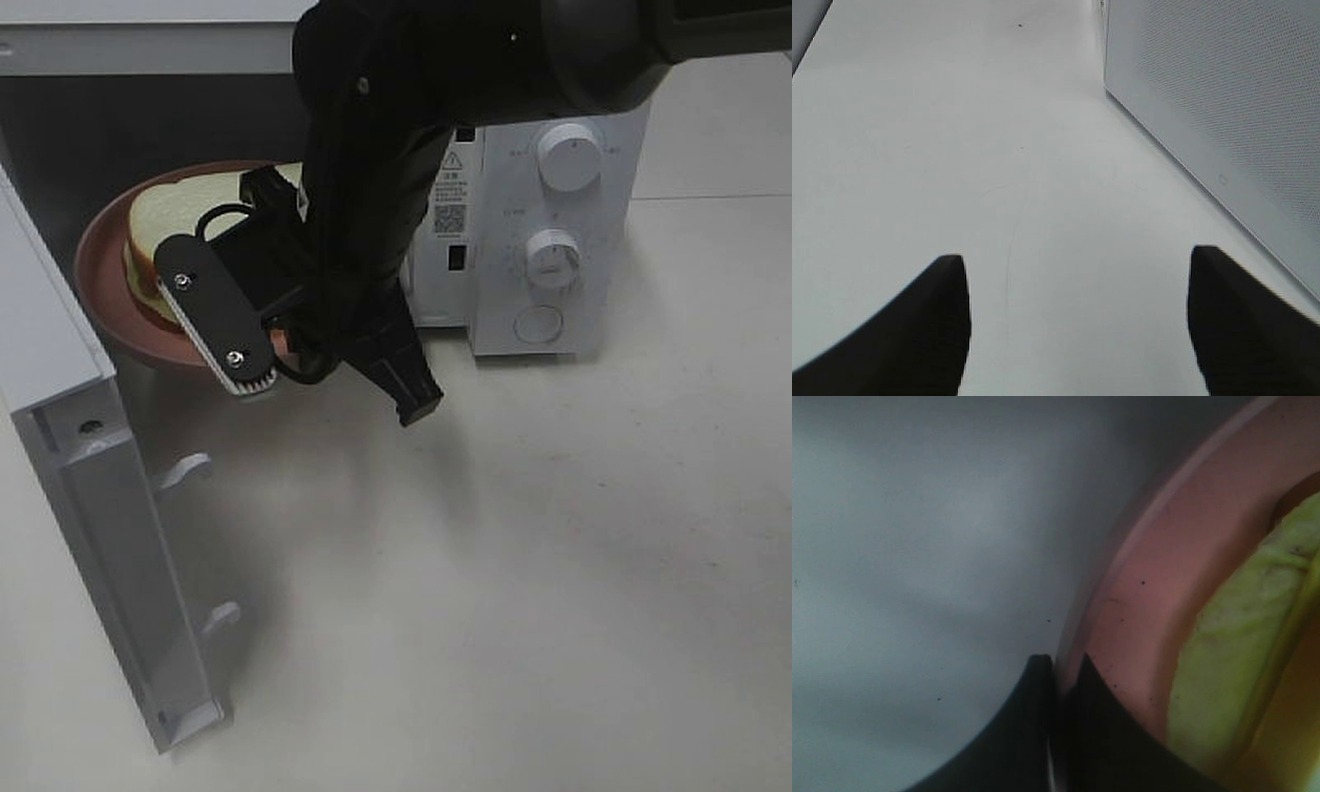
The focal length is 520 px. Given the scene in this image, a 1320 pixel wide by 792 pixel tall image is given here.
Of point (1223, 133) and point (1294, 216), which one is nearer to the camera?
point (1294, 216)

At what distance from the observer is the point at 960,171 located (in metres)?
0.470

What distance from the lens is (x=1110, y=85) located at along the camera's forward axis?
20.32 inches

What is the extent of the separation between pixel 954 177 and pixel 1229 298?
39.2cm

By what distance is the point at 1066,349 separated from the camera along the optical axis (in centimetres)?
35.9

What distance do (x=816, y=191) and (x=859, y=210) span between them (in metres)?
0.047

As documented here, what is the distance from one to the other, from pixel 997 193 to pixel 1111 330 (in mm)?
156

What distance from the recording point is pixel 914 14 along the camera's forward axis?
0.645 m

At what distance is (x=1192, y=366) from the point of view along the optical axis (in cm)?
34.8

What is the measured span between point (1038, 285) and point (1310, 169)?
0.674 feet

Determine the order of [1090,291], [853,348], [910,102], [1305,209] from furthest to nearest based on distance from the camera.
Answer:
[910,102], [1090,291], [1305,209], [853,348]

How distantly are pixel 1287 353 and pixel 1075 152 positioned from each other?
411 mm

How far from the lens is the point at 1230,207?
16.63 inches

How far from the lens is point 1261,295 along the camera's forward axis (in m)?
0.094

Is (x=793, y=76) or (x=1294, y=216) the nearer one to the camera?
(x=1294, y=216)

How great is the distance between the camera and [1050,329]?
0.369 meters

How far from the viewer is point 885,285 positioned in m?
0.395

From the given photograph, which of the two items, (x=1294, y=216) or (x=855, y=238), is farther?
(x=855, y=238)

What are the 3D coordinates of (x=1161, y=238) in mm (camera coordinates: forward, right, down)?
(414, 84, 33)

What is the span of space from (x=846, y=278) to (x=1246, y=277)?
359 mm

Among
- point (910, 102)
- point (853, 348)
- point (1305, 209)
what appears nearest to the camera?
point (853, 348)

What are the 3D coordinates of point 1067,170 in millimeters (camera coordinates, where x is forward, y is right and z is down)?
(467, 10, -25)

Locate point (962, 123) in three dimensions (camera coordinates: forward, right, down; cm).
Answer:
(51.2, -9.2, -7.3)
